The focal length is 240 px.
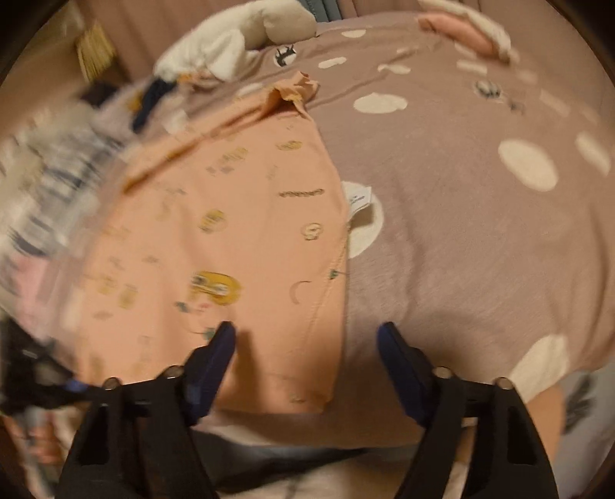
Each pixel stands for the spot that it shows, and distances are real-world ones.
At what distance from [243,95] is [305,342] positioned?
0.497 meters

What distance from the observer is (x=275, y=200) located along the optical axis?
6.40 inches

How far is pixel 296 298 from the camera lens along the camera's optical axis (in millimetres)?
121

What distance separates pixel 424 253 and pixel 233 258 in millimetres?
113

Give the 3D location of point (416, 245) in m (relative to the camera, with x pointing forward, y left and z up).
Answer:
(0.117, -0.058, 0.009)

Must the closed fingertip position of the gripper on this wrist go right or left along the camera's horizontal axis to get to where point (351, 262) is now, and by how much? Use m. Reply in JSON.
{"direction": "right", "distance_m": 0.022}

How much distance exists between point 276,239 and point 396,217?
0.073 meters

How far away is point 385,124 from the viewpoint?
18.3 centimetres

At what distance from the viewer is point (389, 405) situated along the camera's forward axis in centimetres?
8.5

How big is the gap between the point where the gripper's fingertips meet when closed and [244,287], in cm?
4.3

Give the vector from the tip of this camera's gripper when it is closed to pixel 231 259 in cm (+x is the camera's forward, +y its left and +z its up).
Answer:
(1.7, 4.9, 3.9)

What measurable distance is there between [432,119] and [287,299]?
8.18 inches

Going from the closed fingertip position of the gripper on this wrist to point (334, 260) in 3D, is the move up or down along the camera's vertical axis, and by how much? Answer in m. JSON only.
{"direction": "up", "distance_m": 0.038}

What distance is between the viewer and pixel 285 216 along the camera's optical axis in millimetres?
151

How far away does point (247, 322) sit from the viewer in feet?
0.397

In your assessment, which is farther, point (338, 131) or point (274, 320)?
point (338, 131)

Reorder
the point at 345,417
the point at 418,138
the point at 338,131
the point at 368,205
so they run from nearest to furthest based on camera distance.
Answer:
the point at 345,417
the point at 368,205
the point at 418,138
the point at 338,131

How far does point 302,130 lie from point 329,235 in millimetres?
140

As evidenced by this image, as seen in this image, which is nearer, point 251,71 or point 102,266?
point 102,266

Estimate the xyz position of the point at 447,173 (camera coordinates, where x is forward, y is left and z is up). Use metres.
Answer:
(0.134, -0.097, 0.061)

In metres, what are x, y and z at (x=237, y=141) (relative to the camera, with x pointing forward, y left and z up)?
(0.239, 0.079, 0.140)

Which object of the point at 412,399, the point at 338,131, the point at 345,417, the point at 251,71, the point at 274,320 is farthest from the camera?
the point at 251,71

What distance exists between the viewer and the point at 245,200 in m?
0.172

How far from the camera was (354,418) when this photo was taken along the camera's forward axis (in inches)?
3.42

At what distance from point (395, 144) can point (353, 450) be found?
0.674 feet

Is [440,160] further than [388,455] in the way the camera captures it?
Yes

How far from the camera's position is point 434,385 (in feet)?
0.210
